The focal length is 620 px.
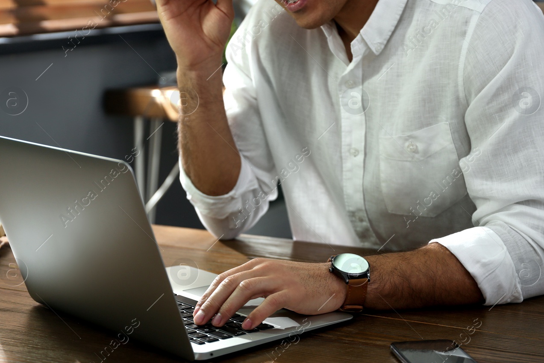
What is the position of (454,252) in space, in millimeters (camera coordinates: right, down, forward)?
(260, 102, 886)

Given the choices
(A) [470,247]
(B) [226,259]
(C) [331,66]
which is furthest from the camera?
(C) [331,66]

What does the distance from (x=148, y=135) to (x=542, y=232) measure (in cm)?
204

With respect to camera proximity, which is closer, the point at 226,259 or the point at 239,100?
the point at 226,259

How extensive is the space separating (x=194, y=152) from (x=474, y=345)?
705 mm

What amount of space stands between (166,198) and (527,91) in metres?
2.10

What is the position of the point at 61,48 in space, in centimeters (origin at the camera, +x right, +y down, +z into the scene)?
(-74, -47, 220)

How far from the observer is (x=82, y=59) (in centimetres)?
231

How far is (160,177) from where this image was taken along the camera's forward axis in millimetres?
2813

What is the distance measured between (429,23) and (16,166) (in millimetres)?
750

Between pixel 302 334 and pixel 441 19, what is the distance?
0.64 metres

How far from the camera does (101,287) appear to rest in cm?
72

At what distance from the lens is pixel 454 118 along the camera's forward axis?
1.11 meters

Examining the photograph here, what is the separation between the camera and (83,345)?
724 mm

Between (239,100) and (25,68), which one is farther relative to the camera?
(25,68)

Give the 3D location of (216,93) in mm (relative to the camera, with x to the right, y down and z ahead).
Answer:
(-114, -178, 1265)

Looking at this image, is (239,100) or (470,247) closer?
(470,247)

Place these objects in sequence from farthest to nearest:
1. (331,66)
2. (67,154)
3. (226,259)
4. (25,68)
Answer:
(25,68) → (331,66) → (226,259) → (67,154)

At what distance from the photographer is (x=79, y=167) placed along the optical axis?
644 mm

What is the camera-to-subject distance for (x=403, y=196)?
3.95 feet

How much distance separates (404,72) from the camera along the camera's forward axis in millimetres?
1156

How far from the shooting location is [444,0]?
111cm

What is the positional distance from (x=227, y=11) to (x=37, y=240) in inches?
27.1
